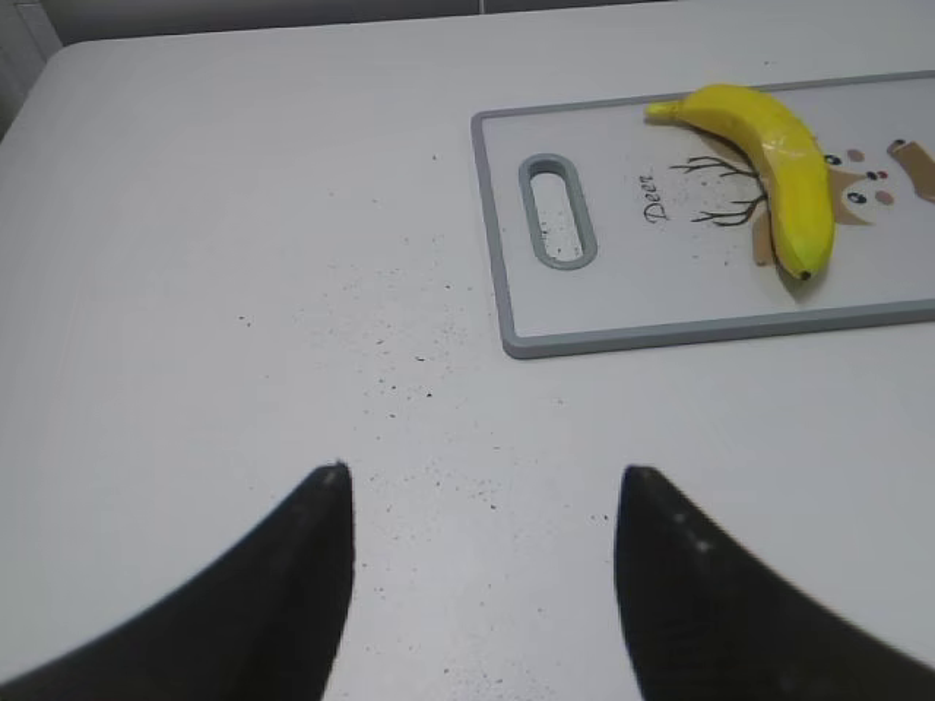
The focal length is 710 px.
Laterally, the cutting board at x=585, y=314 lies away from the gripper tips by 6 centimetres right.
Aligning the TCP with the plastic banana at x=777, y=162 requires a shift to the right.
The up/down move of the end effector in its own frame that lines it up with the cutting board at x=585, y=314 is 7 centimetres down.
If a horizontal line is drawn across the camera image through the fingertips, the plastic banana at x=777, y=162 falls above it.
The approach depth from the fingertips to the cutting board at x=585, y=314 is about 30 centimetres.
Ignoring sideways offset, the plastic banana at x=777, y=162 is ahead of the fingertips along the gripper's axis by 36 centimetres.
